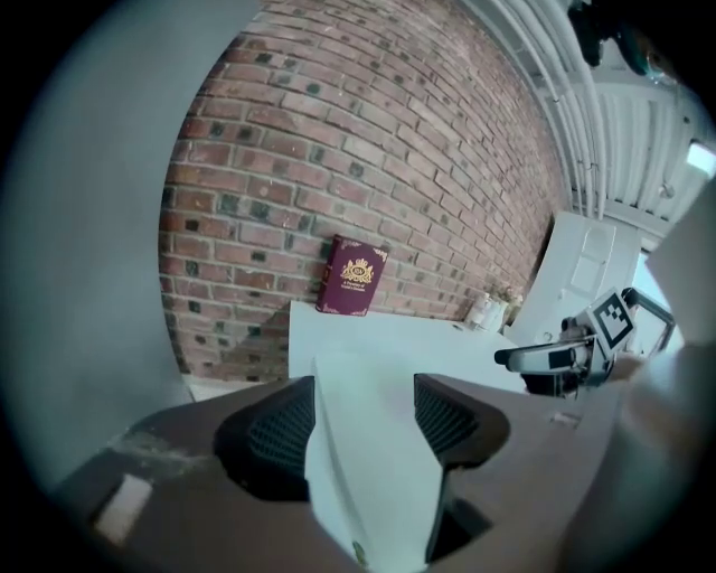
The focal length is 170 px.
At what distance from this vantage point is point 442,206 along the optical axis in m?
0.526

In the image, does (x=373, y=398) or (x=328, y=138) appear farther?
(x=328, y=138)

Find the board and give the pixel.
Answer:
(368,448)

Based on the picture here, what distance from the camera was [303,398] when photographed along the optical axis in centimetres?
7.3

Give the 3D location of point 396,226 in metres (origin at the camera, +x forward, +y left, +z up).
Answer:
(0.499, -0.107, 0.197)

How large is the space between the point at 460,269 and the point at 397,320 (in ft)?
1.255

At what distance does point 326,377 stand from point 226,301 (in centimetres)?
36.0

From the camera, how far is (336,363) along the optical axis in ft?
1.054

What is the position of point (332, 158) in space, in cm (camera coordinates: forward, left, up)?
(35.5, 7.3, 32.9)

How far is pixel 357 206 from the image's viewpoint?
43.1 cm

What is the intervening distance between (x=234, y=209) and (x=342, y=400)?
466mm

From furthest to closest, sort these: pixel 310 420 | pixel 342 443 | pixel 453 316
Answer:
pixel 453 316 → pixel 342 443 → pixel 310 420

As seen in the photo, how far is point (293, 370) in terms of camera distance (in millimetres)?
261

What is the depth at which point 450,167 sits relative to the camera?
0.469 metres

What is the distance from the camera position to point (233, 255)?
0.363m

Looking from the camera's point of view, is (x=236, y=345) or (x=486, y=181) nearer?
(x=236, y=345)

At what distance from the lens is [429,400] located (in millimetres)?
73

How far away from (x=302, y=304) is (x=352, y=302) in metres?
0.148
